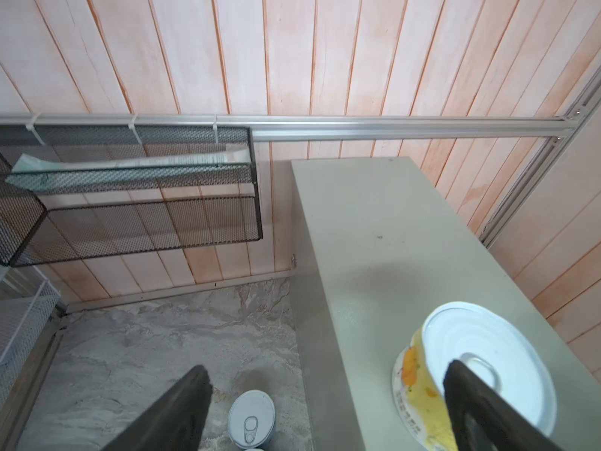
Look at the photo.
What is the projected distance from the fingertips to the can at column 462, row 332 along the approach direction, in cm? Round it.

6 cm

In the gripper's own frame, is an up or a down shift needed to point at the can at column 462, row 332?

Down

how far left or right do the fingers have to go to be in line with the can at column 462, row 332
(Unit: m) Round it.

Right: 0.09 m

